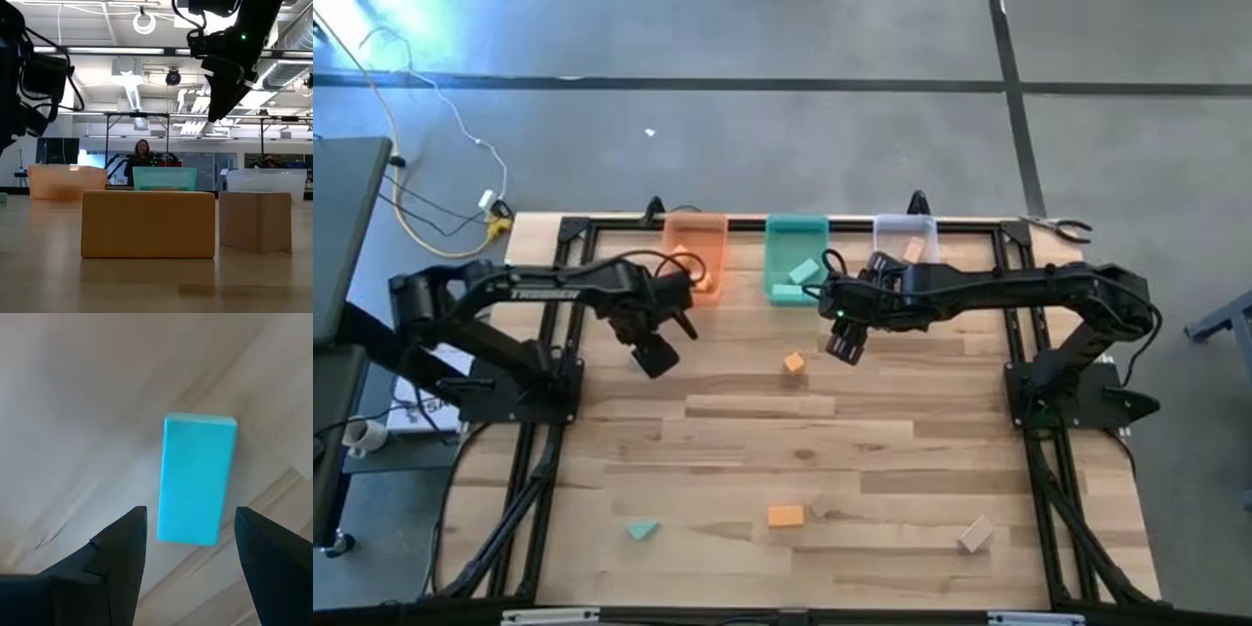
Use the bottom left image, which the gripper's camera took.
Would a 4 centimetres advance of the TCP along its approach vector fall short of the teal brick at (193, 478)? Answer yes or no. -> no
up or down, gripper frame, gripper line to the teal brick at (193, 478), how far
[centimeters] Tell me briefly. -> Around 1 centimetre up, I think.
